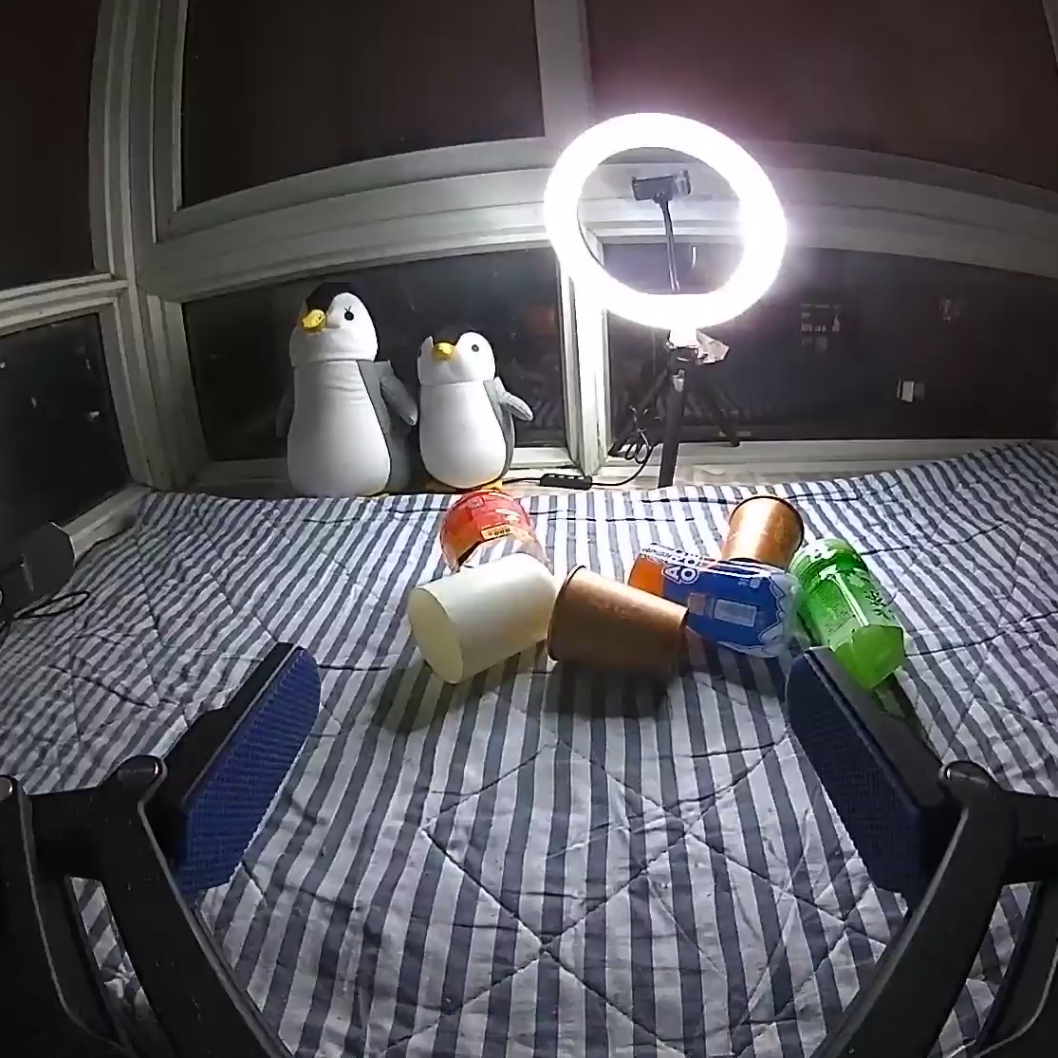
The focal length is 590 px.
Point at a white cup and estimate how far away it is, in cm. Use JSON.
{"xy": [476, 619], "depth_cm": 39.3}
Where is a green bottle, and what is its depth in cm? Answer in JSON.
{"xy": [844, 610], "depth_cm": 36.5}
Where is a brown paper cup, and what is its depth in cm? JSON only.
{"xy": [766, 529], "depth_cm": 47.9}
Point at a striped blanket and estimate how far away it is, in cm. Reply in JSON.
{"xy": [524, 859], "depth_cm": 26.6}
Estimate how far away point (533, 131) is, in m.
0.68
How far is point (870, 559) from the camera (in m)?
0.52
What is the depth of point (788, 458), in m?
0.81
